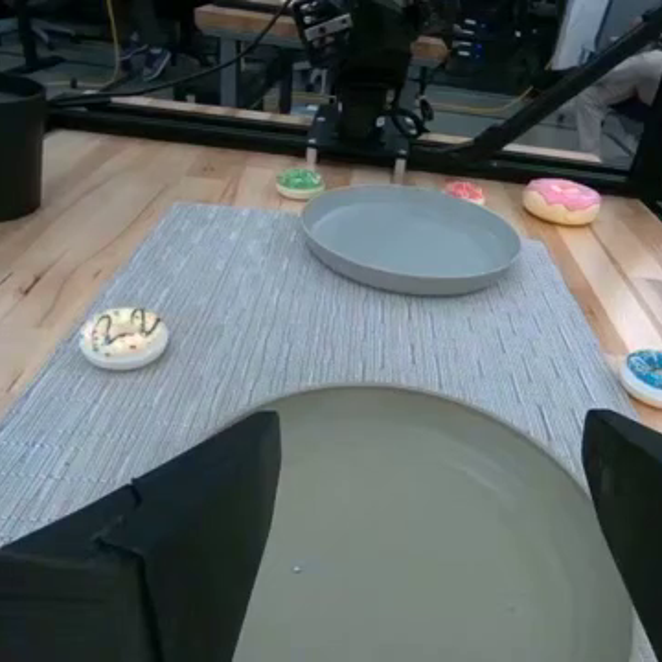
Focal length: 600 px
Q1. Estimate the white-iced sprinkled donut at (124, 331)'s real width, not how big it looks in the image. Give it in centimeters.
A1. 4.9 centimeters

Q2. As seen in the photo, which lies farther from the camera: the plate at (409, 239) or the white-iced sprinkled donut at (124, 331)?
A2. The plate

